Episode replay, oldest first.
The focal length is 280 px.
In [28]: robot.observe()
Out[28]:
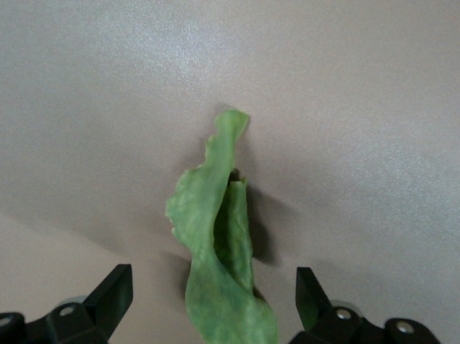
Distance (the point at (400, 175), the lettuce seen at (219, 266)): 0.108 m
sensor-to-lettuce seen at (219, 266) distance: 0.133 m
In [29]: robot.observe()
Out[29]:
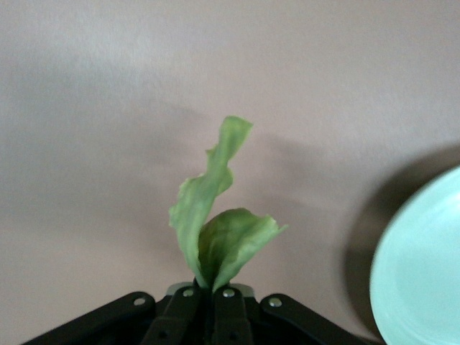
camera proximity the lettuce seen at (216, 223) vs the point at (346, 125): The lettuce seen at (216, 223)
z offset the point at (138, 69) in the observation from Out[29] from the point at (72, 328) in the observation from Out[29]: 0.113 m
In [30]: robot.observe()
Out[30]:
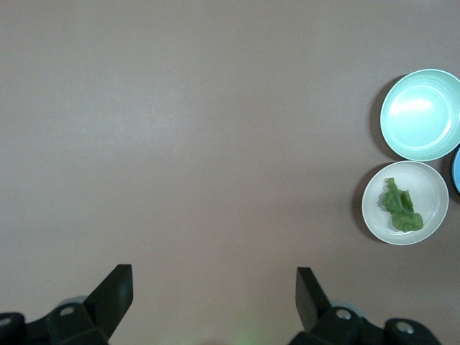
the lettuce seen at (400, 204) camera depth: 0.614 m
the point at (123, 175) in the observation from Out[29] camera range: 0.228 m
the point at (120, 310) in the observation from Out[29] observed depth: 0.105 m
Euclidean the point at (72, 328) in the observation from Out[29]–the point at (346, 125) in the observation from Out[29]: 0.202 m
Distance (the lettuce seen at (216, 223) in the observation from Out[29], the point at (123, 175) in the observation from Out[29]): 0.126 m
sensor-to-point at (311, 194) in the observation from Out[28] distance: 0.158 m
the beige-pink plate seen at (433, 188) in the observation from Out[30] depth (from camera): 0.635 m
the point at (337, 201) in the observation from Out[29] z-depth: 0.221 m
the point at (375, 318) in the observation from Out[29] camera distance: 0.215 m
